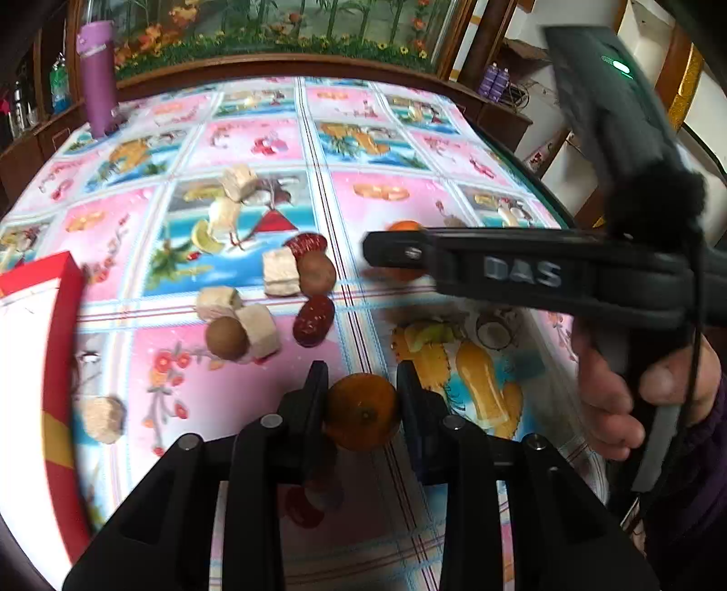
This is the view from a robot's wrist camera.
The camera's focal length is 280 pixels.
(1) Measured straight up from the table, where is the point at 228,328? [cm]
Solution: Its height is 2.0 cm.
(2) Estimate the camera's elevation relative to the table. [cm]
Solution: The camera is at 13.6 cm.
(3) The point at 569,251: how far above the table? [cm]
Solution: It's 11.2 cm up.
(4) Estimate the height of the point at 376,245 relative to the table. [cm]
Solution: Its height is 4.3 cm.
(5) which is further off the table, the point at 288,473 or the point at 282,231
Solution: It's the point at 288,473.
